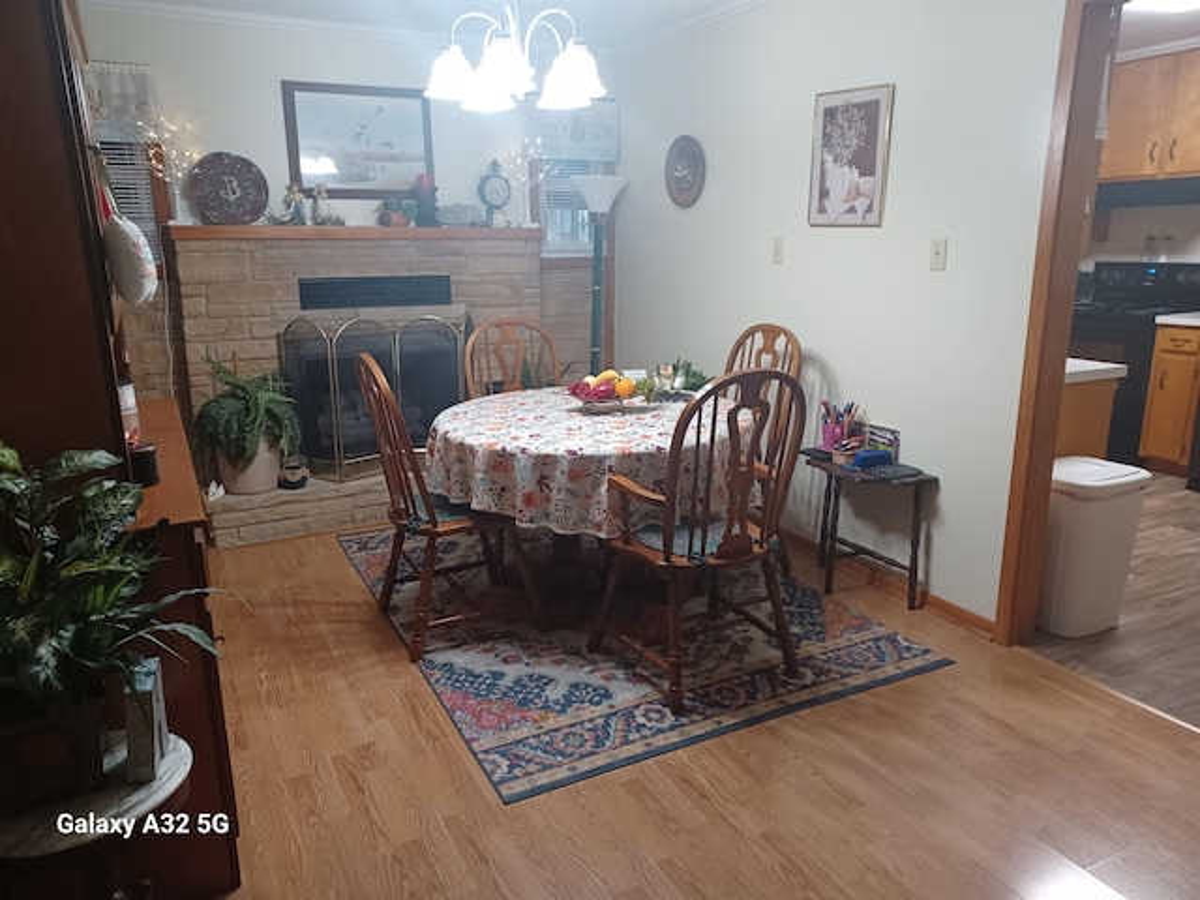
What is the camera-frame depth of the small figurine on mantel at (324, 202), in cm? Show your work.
Edges: (316, 184), (341, 225)
Physical span parallel to the image plane ≈ 22.9 cm
Span in the image = √((341 - 316)² + (225 - 184)²) = 48 px
Focal length ≈ 850 px
Depth = focal length · physical span / span in the image = 850 · 22.9 / 48 = 405.5 cm
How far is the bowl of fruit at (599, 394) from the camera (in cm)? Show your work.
Edges: (569, 395), (637, 384)
Physical span parallel to the image plane ≈ 23.8 cm
Span in the image = √((637 - 569)² + (395 - 384)²) = 69 px
Depth = focal length · physical span / span in the image = 850 · 23.8 / 69 = 293.2 cm
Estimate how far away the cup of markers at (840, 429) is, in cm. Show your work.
Edges: (830, 402), (830, 452)
Physical span parallel to the image plane ≈ 19.0 cm
Span in the image = 452 - 402 = 50 px
Depth = focal length · physical span / span in the image = 850 · 19.0 / 50 = 323.0 cm
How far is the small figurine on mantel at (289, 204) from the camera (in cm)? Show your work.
Edges: (289, 184), (289, 225)
Physical span parallel to the image plane ≈ 19.4 cm
Span in the image = 225 - 184 = 41 px
Depth = focal length · physical span / span in the image = 850 · 19.4 / 41 = 402.2 cm
